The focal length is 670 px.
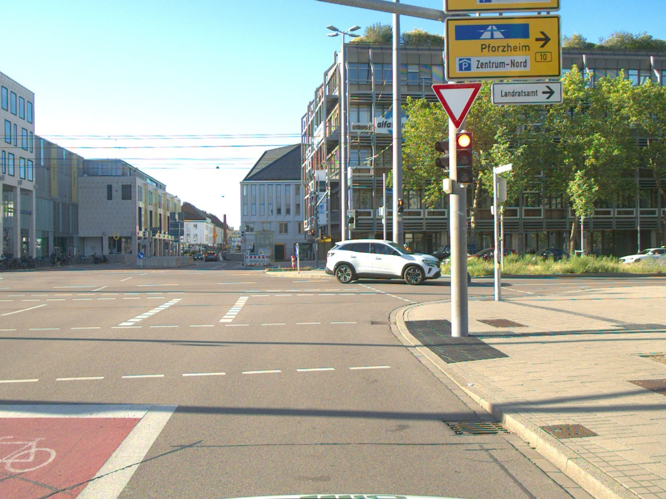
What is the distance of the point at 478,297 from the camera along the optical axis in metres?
20.0

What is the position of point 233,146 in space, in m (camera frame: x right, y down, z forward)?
(-5.45, -5.40, 36.68)

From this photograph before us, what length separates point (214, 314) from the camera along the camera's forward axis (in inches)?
584

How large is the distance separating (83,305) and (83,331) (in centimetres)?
614

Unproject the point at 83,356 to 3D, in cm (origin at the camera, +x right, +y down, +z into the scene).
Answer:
(-339, 138, 904)

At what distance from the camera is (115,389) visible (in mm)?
7049

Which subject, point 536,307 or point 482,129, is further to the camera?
point 482,129

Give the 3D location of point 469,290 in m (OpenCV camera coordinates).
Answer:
(4.60, 1.33, 22.77)

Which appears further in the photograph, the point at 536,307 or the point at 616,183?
the point at 616,183

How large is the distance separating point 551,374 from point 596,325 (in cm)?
511

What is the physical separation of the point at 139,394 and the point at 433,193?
188 ft

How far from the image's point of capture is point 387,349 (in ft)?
32.5

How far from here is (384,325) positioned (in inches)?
513

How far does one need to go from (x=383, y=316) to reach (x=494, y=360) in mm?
5786

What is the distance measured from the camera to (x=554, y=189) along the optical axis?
2327 inches

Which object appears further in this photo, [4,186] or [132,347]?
[4,186]

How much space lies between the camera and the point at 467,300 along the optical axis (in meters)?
18.5

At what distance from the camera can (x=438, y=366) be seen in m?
8.73

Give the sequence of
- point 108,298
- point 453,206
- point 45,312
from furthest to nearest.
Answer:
point 453,206 → point 108,298 → point 45,312

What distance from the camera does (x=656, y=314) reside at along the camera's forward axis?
13.9 metres

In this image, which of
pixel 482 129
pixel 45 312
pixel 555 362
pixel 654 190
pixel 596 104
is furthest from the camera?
pixel 654 190

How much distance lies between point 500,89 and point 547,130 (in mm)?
62420

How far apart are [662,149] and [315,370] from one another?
5951 centimetres
